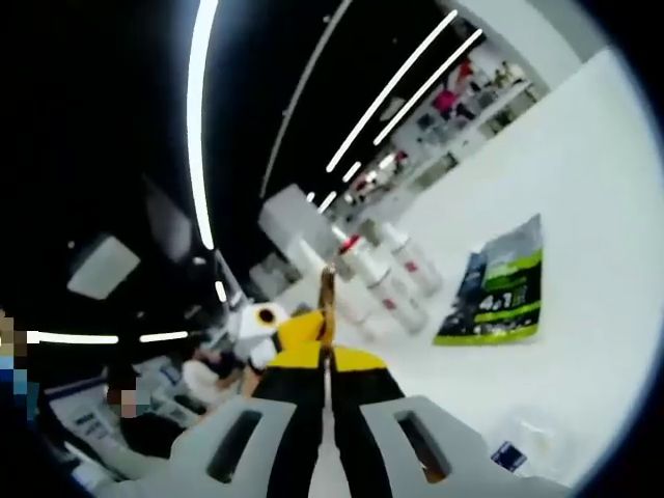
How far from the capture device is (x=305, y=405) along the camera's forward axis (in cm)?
6.2

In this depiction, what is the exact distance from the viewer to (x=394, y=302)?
0.764ft

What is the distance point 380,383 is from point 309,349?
40 mm

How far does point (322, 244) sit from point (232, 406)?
14.311 feet

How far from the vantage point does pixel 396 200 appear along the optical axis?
2.693 m

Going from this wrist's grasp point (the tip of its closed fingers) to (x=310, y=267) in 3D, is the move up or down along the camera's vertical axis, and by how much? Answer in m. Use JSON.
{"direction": "up", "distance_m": 0.031}

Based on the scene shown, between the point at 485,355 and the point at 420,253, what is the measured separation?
170 millimetres

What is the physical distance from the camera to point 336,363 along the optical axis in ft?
0.293

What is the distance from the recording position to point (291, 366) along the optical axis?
3.26 inches

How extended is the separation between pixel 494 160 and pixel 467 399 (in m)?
0.611

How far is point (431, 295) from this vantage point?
27.9 centimetres

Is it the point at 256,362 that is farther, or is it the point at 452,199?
the point at 452,199

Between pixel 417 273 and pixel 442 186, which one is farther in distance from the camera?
pixel 442 186

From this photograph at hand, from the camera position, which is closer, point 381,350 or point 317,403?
point 317,403

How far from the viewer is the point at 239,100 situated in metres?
2.165

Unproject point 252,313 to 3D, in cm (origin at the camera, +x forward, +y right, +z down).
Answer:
(26.7, -10.0, 8.4)

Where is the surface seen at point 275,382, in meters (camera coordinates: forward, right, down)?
(0.071, -0.021, 0.051)

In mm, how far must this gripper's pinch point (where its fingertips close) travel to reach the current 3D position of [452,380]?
105

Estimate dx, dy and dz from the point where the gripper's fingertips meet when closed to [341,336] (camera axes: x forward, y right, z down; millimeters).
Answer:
(274, 13, 112)

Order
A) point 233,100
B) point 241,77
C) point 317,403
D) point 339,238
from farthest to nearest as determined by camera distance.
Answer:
point 233,100 > point 241,77 > point 339,238 > point 317,403

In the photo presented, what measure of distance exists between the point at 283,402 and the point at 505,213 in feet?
1.170

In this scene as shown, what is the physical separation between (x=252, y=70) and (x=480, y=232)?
2.841 m

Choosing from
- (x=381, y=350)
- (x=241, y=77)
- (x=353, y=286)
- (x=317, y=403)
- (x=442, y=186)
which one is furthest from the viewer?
(x=241, y=77)

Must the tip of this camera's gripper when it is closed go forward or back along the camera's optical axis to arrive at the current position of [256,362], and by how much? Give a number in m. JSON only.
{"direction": "forward", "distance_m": 0.077}

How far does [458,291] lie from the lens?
0.765 feet

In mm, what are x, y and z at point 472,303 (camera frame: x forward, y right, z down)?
(189, 148, 56)

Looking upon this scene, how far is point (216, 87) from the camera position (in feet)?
5.759
